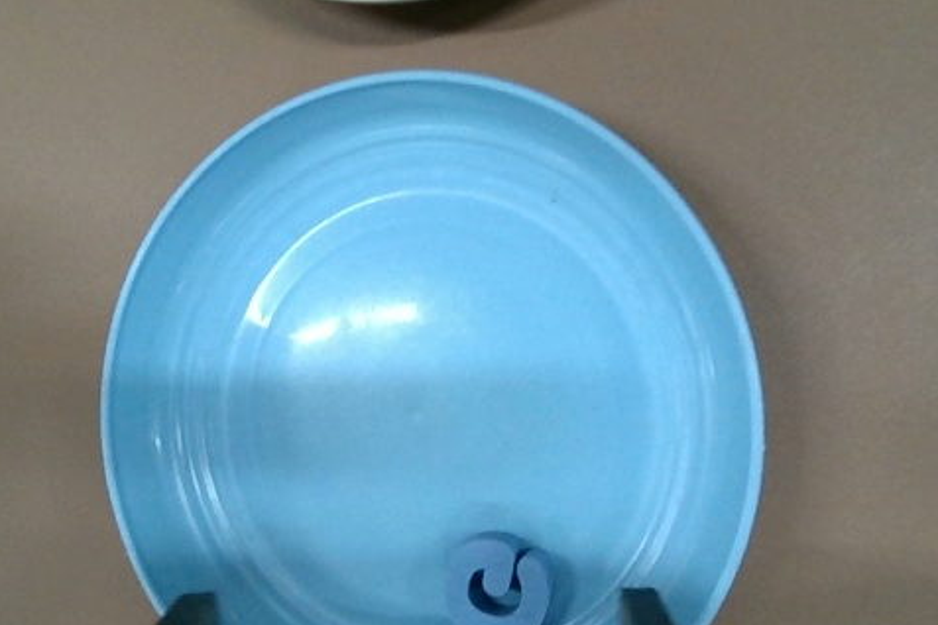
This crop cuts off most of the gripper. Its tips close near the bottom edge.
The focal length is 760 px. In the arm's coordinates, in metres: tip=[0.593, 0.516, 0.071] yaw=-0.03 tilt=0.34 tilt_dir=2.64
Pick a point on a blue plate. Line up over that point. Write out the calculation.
Blue plate: at (423, 319)
Where the gripper would land: (503, 533)
Error right in the picture ~ -0.026 m
Error up in the picture ~ 0.066 m
Picture right, in the arm's axes = (cos(yaw), sin(yaw)) = (cos(-0.03), sin(-0.03)) = (1.000, -0.030)
Picture up, in the arm's axes = (-sin(yaw), cos(yaw)) = (0.030, 1.000)
Move = error right * picture right + error up * picture up = -0.026 * (1.000, -0.030) + 0.066 * (0.030, 1.000) = (-0.024, 0.067) m
Goal = tip + move = (0.593, 0.516) + (-0.024, 0.067) = (0.569, 0.583) m
Distance to move = sqrt((-0.024)**2 + 0.067**2) = 0.071 m
Lined up to begin with (within 0.02 m)? 0.071 >= 0.02, so no
